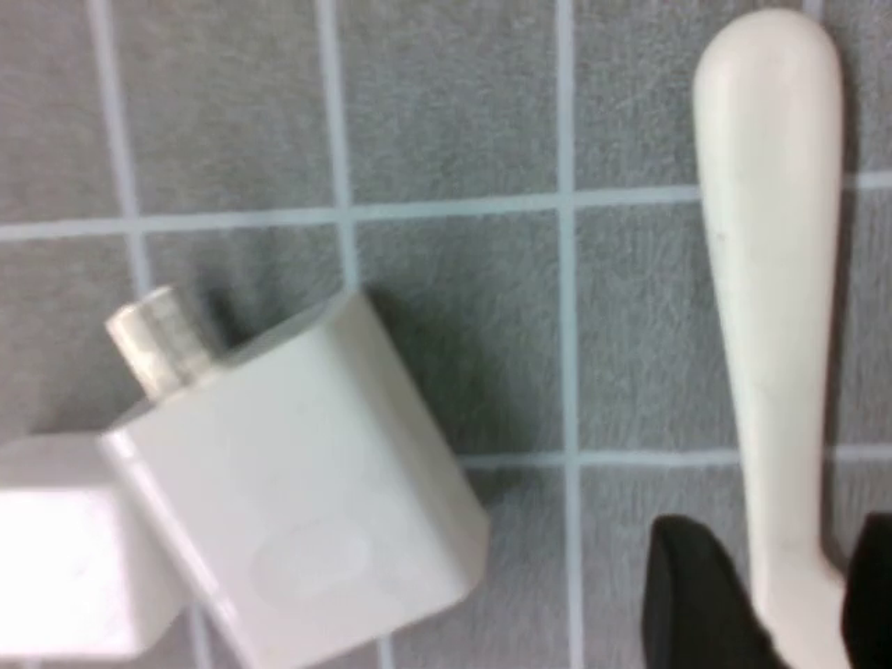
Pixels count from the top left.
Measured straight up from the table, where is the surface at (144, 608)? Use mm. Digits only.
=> 28
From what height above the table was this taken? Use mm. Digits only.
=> 154
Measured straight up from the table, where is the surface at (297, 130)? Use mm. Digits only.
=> 0
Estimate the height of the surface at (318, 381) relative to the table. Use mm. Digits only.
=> 30
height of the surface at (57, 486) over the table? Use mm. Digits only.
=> 27
